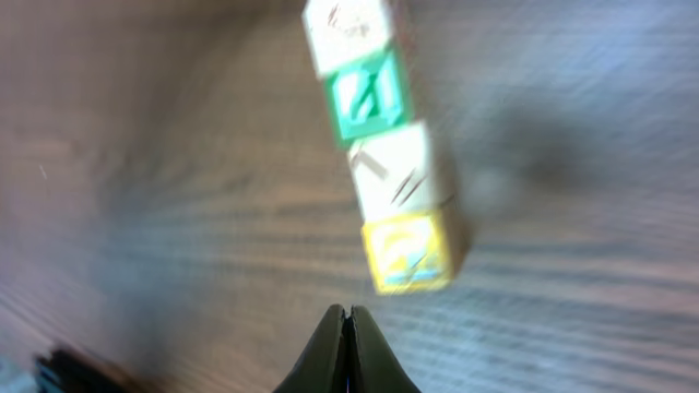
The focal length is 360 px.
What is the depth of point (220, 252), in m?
0.222
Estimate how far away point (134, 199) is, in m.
0.253
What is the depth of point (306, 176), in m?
0.185
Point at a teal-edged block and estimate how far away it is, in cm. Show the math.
Pixel: (367, 91)
Edge pixels: (330, 111), (407, 81)
Apparent size = sqrt((407 - 330)^2 + (111 - 81)^2) = 83 px
Real size: about 3.2 cm
Distance from the camera = focal length * real size / apparent size = 360 * 3.2 / 83 = 13.9 cm
